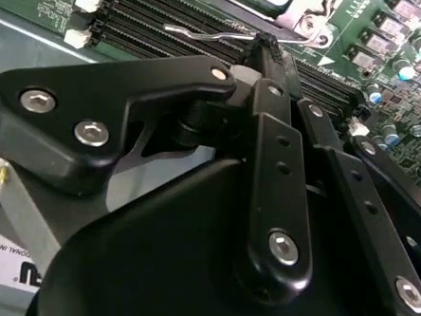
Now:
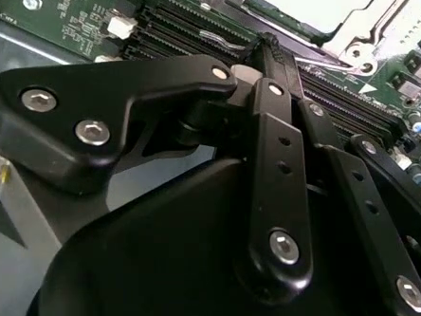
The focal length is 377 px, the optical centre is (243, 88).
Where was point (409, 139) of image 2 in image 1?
[365, 108]
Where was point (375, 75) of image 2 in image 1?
[332, 47]
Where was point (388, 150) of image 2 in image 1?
[346, 119]
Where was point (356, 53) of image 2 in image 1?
[309, 25]
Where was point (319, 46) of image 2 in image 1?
[274, 19]
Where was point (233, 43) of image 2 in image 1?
[196, 18]
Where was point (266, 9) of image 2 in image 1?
out of view
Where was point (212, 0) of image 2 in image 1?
out of view
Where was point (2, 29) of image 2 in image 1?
out of view
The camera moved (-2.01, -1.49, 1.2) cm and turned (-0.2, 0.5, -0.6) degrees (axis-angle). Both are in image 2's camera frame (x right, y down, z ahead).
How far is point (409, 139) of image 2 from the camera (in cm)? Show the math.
Same point in image 1: (365, 108)
Lens distortion: small
Without the rotation = (365, 108) rotated by (0.2, -0.5, 0.6) degrees = (361, 108)
Disparity in x = 361 - 409 = -48 px
Pixels from centre = 361 - 243 = 118 px
Depth = (focal length × move right - pixels from centre × move ahead) / disparity = (377 × (-2.01) - 118 × 1.2) / (-48) = (-757.77 - 141.6) / (-48) = -899.37 / (-48) = 18.7 cm
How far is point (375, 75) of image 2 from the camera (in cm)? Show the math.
Same point in image 1: (332, 47)
Lens distortion: small
Without the rotation = (332, 47) rotated by (0.2, -0.5, 0.6) degrees = (329, 47)
Disparity in x = 329 - 375 = -46 px
Pixels from centre = 329 - 243 = 86 px
Depth = (focal length × move right - pixels from centre × move ahead) / disparity = (377 × (-2.01) - 86 × 1.2) / (-46) = (-757.77 - 103.2) / (-46) = -860.97 / (-46) = 18.7 cm
